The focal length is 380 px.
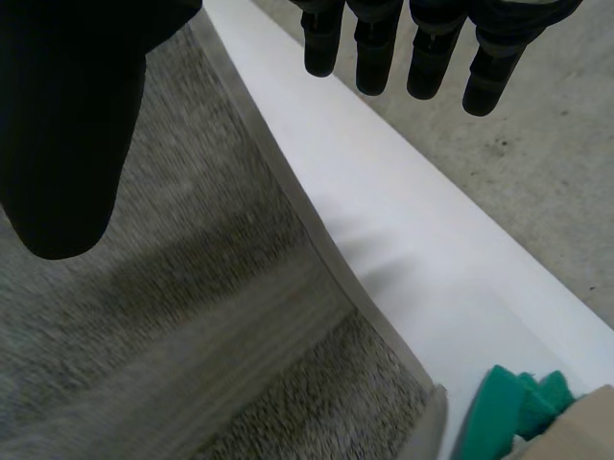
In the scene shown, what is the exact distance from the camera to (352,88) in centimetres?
49.8
